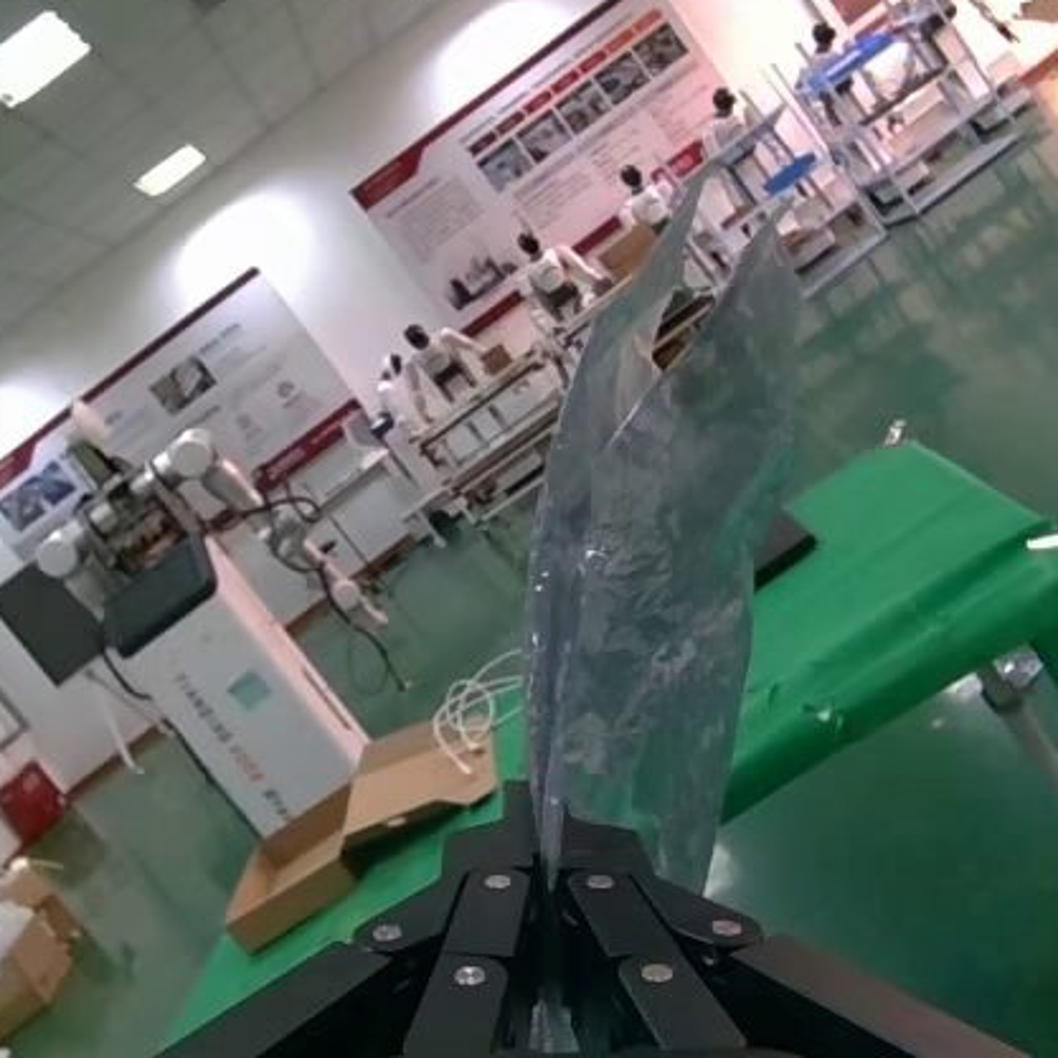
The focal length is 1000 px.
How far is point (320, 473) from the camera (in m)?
9.550
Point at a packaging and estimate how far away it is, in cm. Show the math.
Location: (409, 785)
Opposite edges: (228, 910), (444, 758)
Size in the image = sqrt((444 - 228)^2 + (910 - 758)^2) = 264 px
Real size: about 36.2 cm
Distance from the camera = focal length * real size / size in the image = 1000 * 36.2 / 264 = 137.1 cm
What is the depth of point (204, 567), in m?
2.302
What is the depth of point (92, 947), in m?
5.024
